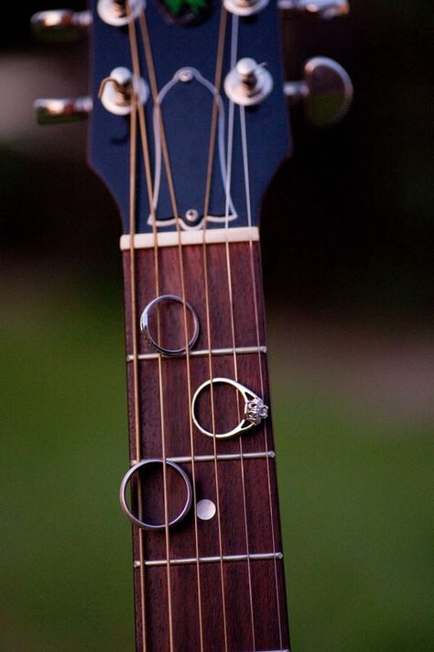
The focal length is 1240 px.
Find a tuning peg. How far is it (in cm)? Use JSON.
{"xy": [322, 91], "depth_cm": 40.8}
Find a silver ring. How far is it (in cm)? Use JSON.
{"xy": [249, 413], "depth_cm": 38.2}
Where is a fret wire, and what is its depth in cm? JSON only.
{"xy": [212, 559], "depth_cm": 38.2}
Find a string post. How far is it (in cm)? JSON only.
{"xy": [123, 91], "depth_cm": 40.6}
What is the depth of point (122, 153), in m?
0.409
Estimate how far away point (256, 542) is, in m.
0.384
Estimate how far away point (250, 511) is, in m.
0.386
